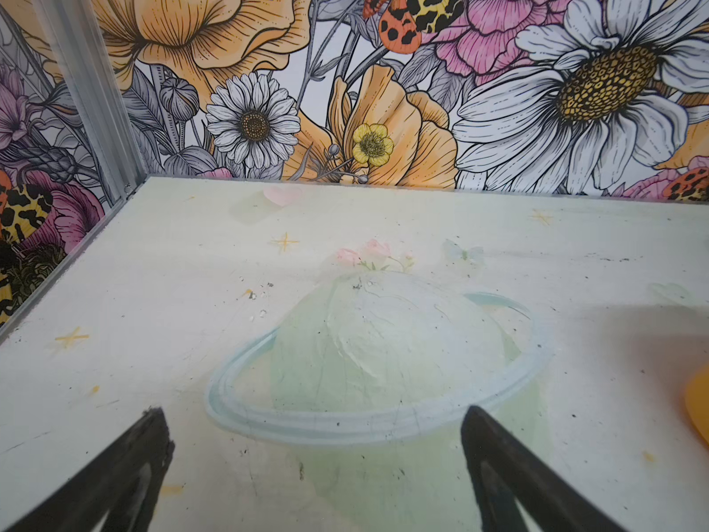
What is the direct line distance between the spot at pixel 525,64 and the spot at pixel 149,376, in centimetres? 49.6 centimeters
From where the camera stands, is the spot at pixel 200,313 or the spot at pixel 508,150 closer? the spot at pixel 200,313
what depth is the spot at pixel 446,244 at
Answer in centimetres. 34.2 centimeters
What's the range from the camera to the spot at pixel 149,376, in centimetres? 19.4 centimeters
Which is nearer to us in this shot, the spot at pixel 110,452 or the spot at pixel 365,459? the spot at pixel 110,452
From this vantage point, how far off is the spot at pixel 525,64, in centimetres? 38.1 centimeters
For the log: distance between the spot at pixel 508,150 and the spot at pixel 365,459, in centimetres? 42.0 centimeters
